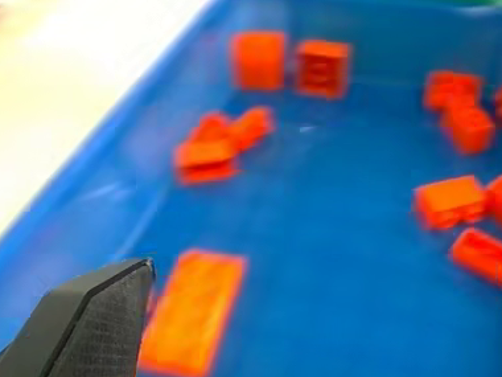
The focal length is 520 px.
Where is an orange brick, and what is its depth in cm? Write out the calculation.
Location: (185, 328)
Opposite edges: (169, 373), (212, 253)
Apparent span = sqrt((212 - 169)^2 + (373 - 253)^2) = 127 px
Physical span: about 5.9 cm
Depth = focal length * physical span / apparent span = 520 * 5.9 / 127 = 24.2 cm
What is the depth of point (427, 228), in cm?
26.6
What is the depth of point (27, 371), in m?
0.063
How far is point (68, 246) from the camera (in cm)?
22.0
